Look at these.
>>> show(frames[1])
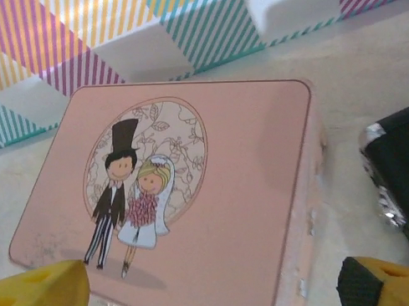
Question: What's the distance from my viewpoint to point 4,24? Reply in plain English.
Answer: Roughly 0.334 m from the viewpoint.

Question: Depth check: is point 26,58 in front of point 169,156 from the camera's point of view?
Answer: No

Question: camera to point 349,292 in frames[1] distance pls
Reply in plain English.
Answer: Depth: 0.087 m.

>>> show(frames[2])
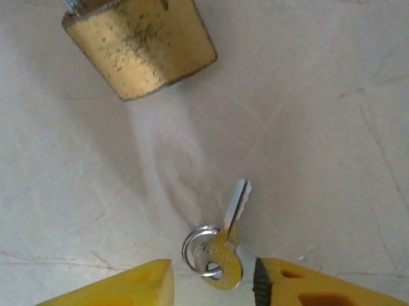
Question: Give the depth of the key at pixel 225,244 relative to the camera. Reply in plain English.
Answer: The camera is 0.095 m from the key at pixel 225,244.

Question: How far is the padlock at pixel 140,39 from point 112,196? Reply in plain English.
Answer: Around 0.049 m.

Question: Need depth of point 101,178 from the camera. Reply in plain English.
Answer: Roughly 0.102 m from the viewpoint.

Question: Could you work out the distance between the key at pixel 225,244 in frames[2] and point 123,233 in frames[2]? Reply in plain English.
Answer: About 0.033 m.

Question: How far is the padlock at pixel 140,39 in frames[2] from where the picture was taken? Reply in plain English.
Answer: Its depth is about 0.077 m.

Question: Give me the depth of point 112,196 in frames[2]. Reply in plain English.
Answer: Its depth is about 0.102 m.

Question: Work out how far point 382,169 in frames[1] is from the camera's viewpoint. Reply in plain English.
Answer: It's 0.205 m away.

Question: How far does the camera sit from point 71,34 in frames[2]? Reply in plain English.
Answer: It's about 0.076 m away.

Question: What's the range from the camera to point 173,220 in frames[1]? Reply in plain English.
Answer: 0.229 m or so.

